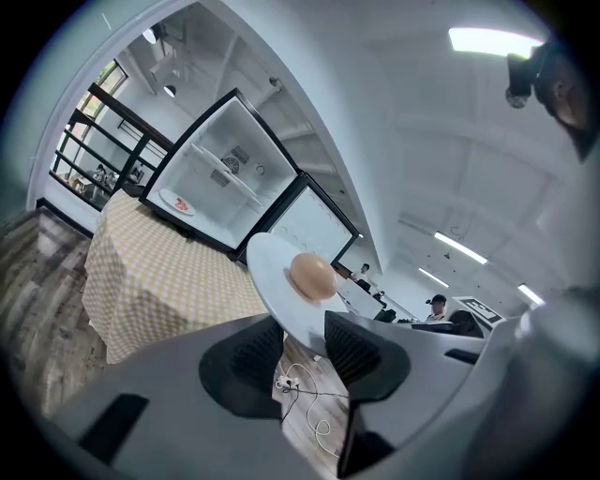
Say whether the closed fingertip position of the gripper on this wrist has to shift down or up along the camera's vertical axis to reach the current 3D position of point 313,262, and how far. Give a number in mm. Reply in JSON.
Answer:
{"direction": "up", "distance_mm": 35}

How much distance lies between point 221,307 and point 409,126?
10.528 feet

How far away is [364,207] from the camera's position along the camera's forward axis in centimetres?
238.9

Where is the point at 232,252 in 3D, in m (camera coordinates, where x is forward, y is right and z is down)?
(0.569, -0.292, 0.052)

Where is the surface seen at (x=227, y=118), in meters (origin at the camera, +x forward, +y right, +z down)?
(0.411, -0.284, -0.474)

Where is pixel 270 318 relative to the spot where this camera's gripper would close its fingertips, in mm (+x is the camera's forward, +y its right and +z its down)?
(-21, -29, 0)

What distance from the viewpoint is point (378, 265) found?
4.437 meters

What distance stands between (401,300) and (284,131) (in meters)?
6.626

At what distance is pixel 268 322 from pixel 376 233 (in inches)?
140.67

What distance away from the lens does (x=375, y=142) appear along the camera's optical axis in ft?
5.971

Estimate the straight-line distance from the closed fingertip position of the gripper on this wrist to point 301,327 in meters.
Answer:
0.021

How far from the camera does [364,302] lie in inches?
57.71

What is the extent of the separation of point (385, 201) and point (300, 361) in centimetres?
318.3

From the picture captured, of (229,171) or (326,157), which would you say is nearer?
(229,171)

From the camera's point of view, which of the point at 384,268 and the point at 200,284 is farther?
the point at 384,268

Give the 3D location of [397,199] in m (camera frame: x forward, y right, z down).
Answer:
(2.985, 2.373, -1.011)

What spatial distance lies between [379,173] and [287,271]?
110.06 inches

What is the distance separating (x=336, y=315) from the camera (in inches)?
3.66

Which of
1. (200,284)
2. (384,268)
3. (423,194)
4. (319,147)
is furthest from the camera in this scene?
(384,268)

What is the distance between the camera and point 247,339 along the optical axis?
61 mm

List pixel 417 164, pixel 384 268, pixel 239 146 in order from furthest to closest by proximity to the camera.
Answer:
pixel 384 268
pixel 417 164
pixel 239 146

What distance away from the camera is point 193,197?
53.4cm

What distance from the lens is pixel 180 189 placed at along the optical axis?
1.586 ft

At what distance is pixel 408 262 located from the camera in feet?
15.341

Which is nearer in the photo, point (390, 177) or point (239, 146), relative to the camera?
point (239, 146)

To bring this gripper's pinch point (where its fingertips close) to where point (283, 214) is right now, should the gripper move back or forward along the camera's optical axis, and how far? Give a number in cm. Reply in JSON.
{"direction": "forward", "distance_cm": 45.1}

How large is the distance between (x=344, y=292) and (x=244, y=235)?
5.003ft
